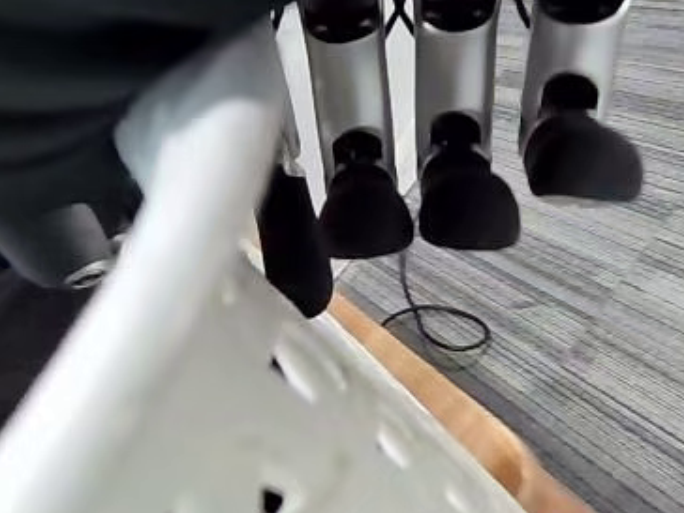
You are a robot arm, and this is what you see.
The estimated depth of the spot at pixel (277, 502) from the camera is 78 mm.
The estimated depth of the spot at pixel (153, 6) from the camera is 60 mm.
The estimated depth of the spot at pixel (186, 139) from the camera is 70 mm.
